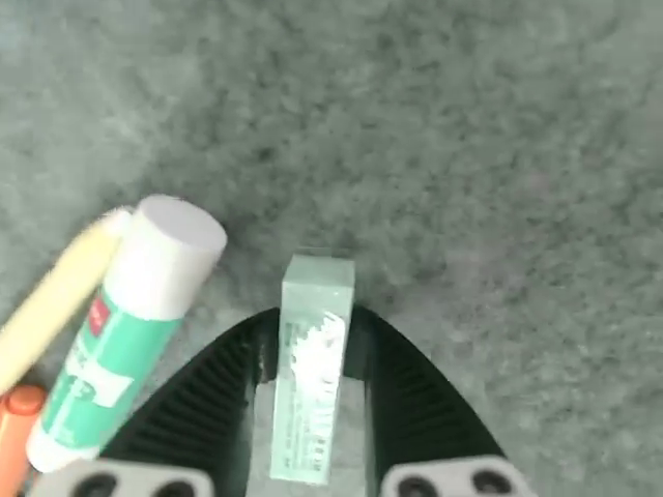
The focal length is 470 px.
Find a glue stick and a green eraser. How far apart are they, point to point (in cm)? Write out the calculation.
Glue stick: at (128, 321), depth ≈ 11.3 cm
Green eraser: at (310, 373), depth ≈ 11.9 cm
Offset across the image ≈ 4.5 cm
Depth offset = 11.9 - 11.3 = 0.6 cm
Total distance = sqrt(offset across the image^2 + depth offset^2) = sqrt(4.5^2 + 0.6^2) = 4.5 cm
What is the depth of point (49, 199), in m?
0.119
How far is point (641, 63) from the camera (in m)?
0.099
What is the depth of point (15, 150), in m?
0.115
